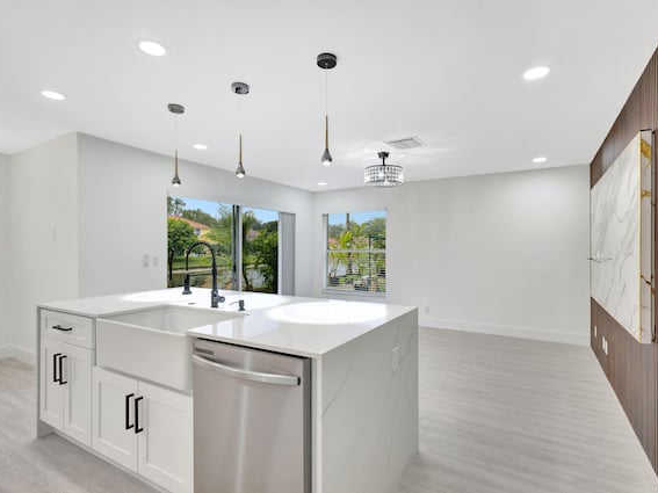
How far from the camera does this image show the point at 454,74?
2241 mm

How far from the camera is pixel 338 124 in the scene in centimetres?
323

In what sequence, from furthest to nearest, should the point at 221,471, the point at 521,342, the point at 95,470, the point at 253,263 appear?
the point at 253,263 > the point at 521,342 > the point at 95,470 > the point at 221,471

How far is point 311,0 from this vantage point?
5.29 ft

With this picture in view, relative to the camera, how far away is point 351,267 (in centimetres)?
683

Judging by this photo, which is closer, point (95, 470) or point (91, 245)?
point (95, 470)

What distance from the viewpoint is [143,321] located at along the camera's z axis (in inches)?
94.9

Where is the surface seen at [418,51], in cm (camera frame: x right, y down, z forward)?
(53, -115, 199)

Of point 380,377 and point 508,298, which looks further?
point 508,298

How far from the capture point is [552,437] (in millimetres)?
2317

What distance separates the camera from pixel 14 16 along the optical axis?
1.82 meters

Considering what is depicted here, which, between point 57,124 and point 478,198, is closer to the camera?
point 57,124

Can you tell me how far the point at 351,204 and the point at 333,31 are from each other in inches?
191

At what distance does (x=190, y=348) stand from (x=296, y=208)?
16.9 ft

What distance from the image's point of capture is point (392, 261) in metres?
6.13

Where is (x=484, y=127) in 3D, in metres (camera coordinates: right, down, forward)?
(1.49, -1.14, 3.20)

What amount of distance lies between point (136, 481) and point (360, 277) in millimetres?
5062

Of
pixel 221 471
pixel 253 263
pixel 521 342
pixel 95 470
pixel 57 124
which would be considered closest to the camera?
pixel 221 471

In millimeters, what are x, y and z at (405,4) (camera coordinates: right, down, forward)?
(367, -1154, 1609)

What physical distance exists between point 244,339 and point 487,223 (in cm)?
481

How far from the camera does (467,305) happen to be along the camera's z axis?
5.42m

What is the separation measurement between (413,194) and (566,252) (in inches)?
97.1

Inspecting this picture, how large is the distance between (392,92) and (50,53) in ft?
7.20
